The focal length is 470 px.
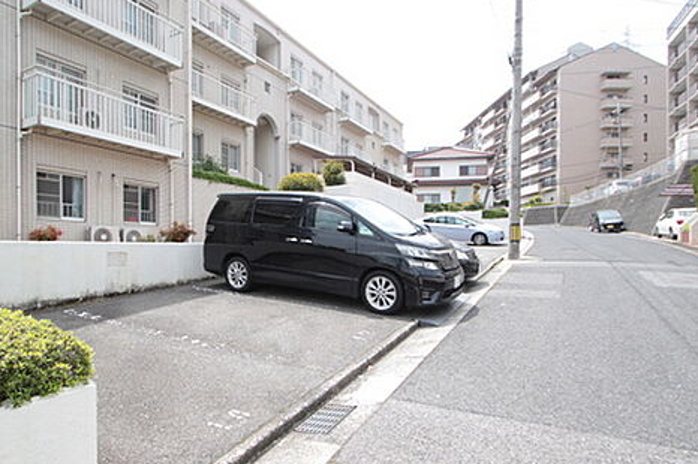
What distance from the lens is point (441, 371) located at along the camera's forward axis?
4.82 m

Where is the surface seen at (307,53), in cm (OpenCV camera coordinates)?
(-219, -938, 2495)

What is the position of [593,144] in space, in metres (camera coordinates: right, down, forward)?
(29.39, -10.50, 58.38)

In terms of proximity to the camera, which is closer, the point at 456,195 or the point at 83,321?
the point at 83,321

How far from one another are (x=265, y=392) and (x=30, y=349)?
2.30 meters

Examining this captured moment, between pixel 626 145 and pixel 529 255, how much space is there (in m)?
50.3

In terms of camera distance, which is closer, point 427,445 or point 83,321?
point 427,445

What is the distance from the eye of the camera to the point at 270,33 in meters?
21.4

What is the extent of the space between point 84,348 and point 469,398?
311 centimetres

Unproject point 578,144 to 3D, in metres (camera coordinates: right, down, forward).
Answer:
(27.68, -10.54, 58.50)

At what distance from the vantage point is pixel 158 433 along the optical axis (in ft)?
10.6

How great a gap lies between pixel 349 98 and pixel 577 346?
88.1ft

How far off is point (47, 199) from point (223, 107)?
7.81 metres

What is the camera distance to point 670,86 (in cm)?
5124

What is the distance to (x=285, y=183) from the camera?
1755 cm

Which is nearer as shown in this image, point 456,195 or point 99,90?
point 99,90

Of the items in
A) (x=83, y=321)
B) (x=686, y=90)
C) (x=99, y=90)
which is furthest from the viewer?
(x=686, y=90)

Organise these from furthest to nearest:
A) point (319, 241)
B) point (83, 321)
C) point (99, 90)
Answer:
point (99, 90)
point (319, 241)
point (83, 321)

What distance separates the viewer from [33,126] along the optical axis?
10358mm

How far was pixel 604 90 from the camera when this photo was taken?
190 ft

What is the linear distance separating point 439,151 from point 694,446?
2326 inches

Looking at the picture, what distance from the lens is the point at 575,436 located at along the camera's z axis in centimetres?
340

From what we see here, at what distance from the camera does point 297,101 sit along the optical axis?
24.1m
